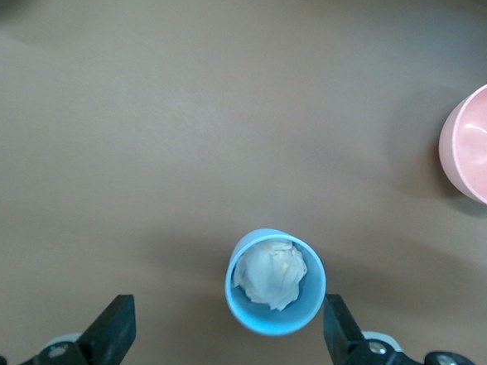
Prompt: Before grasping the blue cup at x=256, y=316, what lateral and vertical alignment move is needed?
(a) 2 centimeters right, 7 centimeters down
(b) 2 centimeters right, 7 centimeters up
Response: a

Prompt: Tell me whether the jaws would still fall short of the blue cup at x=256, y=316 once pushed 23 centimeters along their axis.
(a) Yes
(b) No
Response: b

